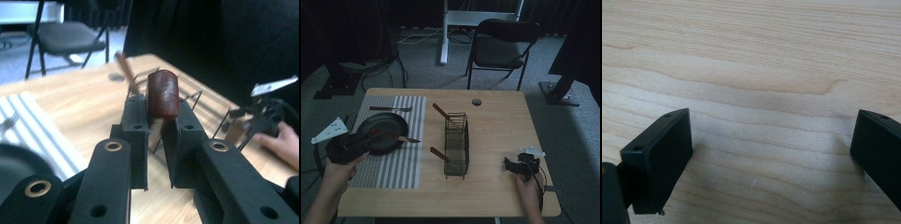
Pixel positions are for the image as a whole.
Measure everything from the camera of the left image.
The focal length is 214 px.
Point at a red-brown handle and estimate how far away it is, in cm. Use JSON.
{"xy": [162, 92], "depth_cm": 8.4}
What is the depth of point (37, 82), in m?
0.54
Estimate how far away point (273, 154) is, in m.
0.50
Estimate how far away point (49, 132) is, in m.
0.42
